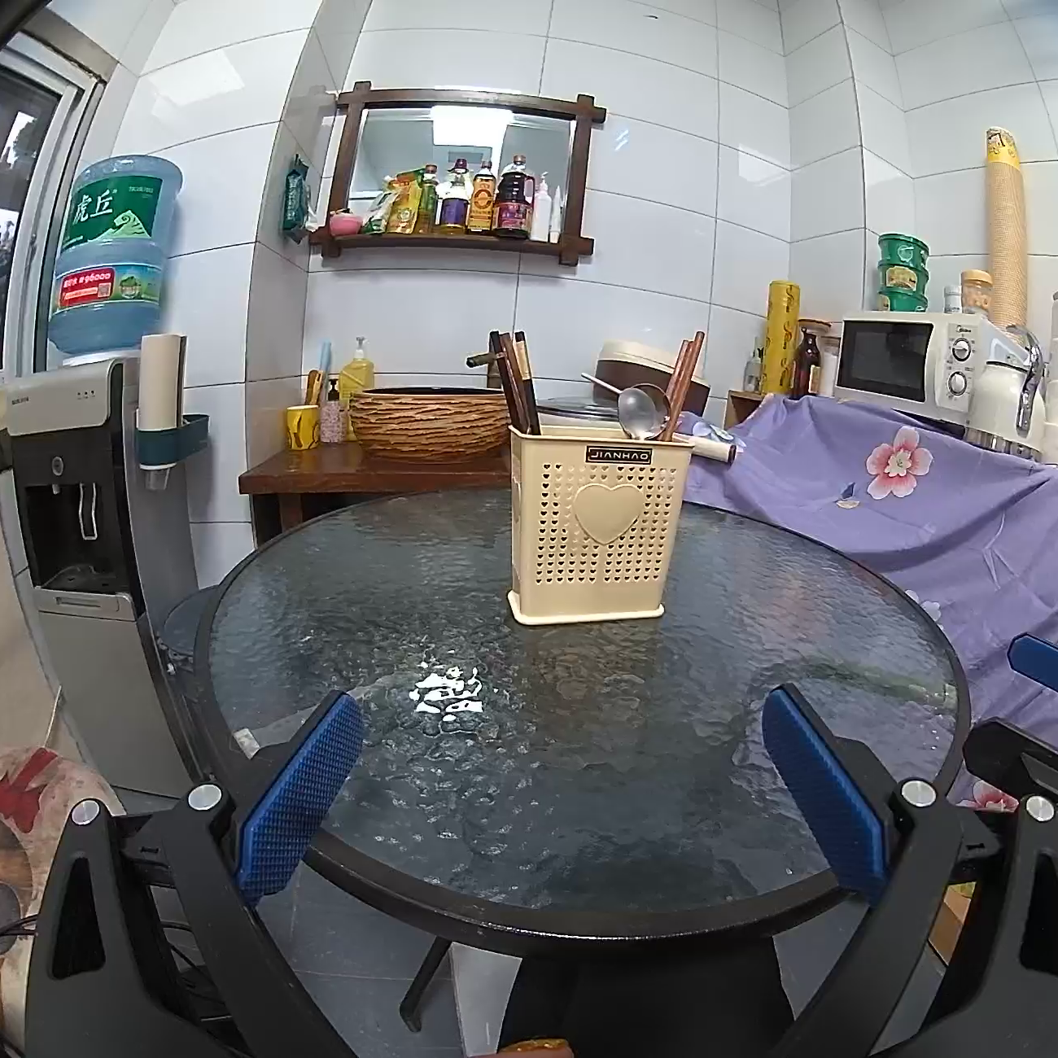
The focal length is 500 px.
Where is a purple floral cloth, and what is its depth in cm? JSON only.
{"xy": [972, 520], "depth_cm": 62.4}
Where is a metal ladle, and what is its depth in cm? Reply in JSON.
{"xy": [632, 406], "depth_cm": 41.2}
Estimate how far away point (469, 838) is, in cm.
21.0
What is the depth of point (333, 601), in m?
0.42
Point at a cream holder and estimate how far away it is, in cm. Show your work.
Position in the image: (596, 524)
Endpoints: (512, 524), (676, 527)
Size in the image = sqrt((676 - 512)^2 + (527 - 524)^2) = 164 px
Actual size: about 13.8 cm
Distance = focal length * actual size / size in the image = 500 * 13.8 / 164 = 42.1 cm
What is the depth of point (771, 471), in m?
1.02
